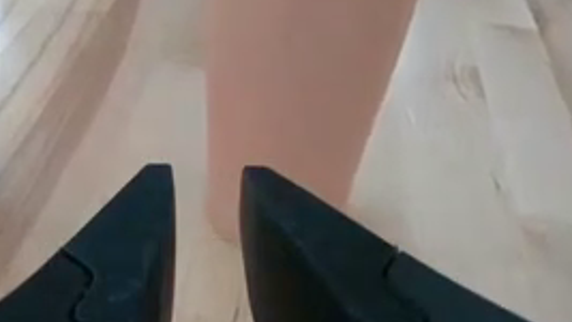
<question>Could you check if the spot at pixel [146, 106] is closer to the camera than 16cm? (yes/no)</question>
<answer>No</answer>
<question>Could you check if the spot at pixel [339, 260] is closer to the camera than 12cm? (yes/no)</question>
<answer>Yes</answer>
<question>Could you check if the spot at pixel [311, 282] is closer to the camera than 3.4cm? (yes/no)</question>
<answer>No</answer>
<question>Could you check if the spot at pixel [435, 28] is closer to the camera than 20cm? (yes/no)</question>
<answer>No</answer>
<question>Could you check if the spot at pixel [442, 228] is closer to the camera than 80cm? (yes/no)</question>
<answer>Yes</answer>
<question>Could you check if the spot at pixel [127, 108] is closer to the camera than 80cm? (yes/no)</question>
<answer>Yes</answer>
